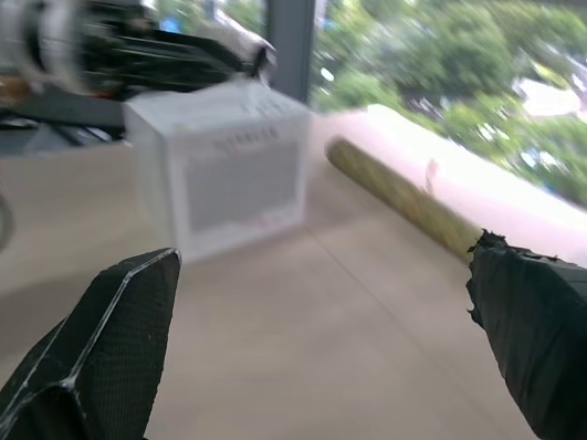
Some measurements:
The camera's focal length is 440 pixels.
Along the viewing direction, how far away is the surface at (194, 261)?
Approx. 0.478 m

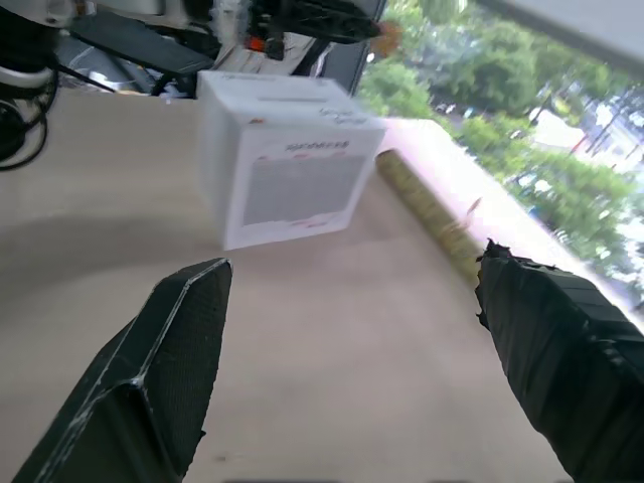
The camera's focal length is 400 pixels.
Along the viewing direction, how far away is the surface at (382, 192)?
Approx. 0.587 m

